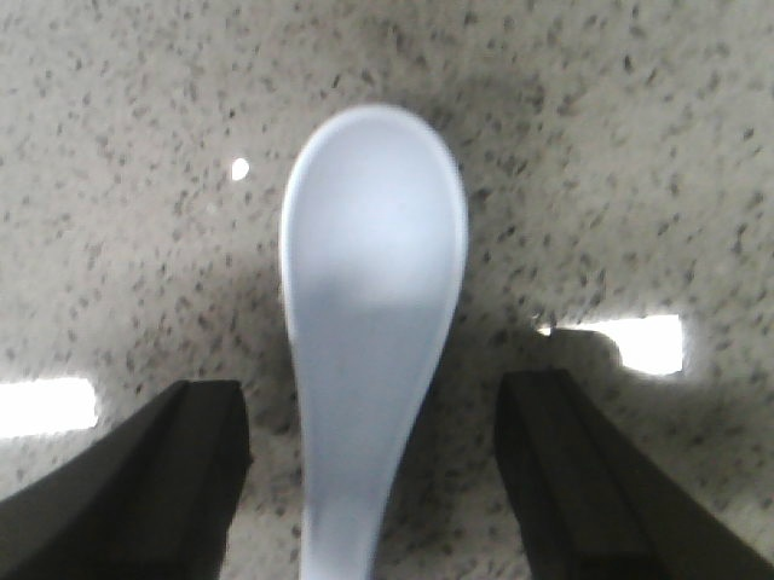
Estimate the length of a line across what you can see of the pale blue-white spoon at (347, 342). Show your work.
Real size ≈ 3.1 cm
Endpoints: (289, 342), (445, 342)
Size in the image = 445 - 289 = 156 px
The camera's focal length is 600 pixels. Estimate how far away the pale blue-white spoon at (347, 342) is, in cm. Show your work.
Distance = focal length * real size / size in the image = 600 * 3.1 / 156 = 11.9 cm
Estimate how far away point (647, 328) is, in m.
0.119
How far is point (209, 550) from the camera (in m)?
0.083
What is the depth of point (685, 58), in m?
0.118
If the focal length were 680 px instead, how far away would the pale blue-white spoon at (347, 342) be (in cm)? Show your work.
Distance = focal length * real size / size in the image = 680 * 3.1 / 156 = 13.5 cm
